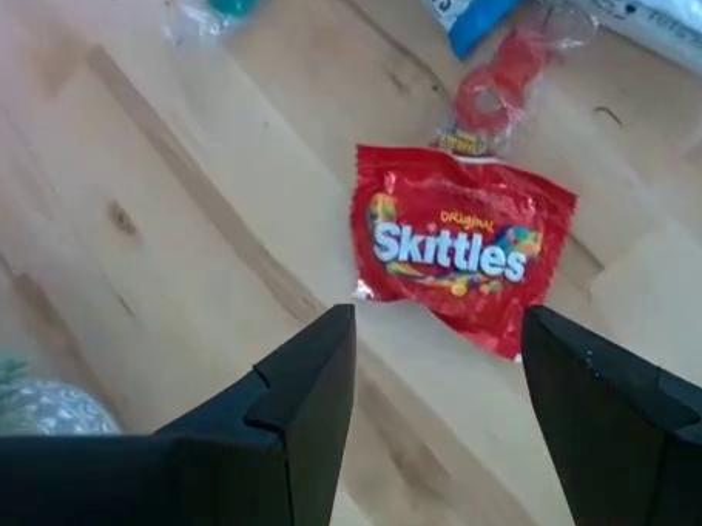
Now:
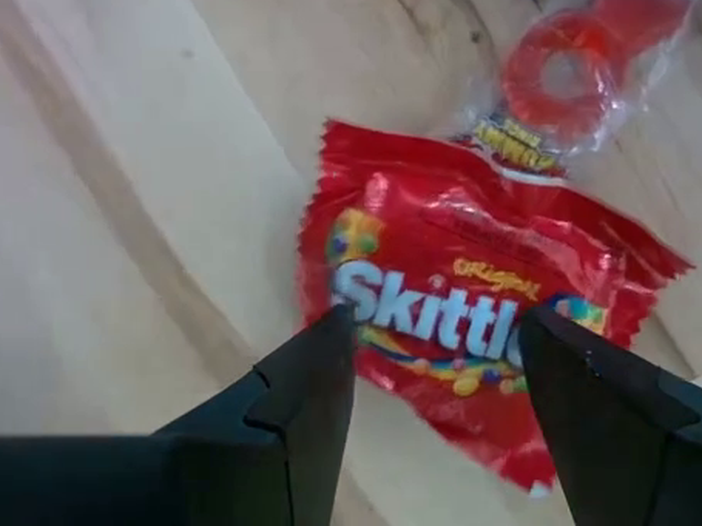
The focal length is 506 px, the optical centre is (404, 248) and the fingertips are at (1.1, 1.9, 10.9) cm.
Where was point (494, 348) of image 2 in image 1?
[472, 264]
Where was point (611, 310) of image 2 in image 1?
[543, 233]
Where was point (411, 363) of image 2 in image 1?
[423, 280]
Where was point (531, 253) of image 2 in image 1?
[484, 203]
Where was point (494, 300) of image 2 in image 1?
[467, 234]
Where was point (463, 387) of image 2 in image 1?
[458, 290]
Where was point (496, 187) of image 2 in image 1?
[457, 169]
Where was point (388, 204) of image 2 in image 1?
[397, 187]
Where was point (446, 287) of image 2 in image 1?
[437, 230]
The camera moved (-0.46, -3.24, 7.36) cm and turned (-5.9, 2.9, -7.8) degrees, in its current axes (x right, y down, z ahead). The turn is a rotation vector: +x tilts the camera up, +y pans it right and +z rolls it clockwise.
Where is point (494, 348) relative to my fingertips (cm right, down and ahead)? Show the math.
In image 1: (472, 264)
Lens distortion: small
Corrected for the turn = (472, 264) rotated by (5.9, -2.9, 7.8) degrees = (447, 219)
Parallax in y = 219 − 348 = -129 px
Pixels from centre = 219 − 248 = -29 px
Depth = (focal length × move down − pixels from centre × move ahead) ÷ parallax = (506 × (-3.24) − (-29) × 7.36) ÷ (-129) = (-1639.44 − (-213.44)) ÷ (-129) = -1426 ÷ (-129) = 11.1 cm
Right of the camera = (x − centre x) × depth ÷ focal length = (494 − 404) × 11.1 ÷ 506 = 2.0 cm
Down from the camera = (y − centre y) × depth ÷ focal length = (348 − 248) × 11.1 ÷ 506 = 2.2 cm
From the fingertips = (right, down, depth) − fingertips = (2.0, 2.2, 11.1) − (1.1, 1.9, 10.9) = (0.9, 0.3, 0.2) cm
Between the fingers? yes
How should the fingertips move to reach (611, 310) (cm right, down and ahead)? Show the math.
In image 1: (543, 233)
Lens distortion: small
Corrected for the turn = (543, 233) rotated by (5.9, -2.9, 7.8) degrees = (521, 198)
Parallax in y = 198 − 310 = -112 px
Pixels from centre = 198 − 248 = -50 px
Depth = (focal length × move down − pixels from centre × move ahead) ÷ parallax = (506 × (-3.24) − (-50) × 7.36) ÷ (-112) = (-1639.44 − (-368)) ÷ (-112) = -1271.44 ÷ (-112) = 11.4 cm
Right of the camera = (x − centre x) × depth ÷ focal length = (611 − 404) × 11.4 ÷ 506 = 4.7 cm
Down from the camera = (y − centre y) × depth ÷ focal length = (310 − 248) × 11.4 ÷ 506 = 1.4 cm
From the fingertips = (right, down, depth) − fingertips = (4.7, 1.4, 11.4) − (1.1, 1.9, 10.9) = (3.6, -0.5, 0.5) cm
Between the fingers? maybe
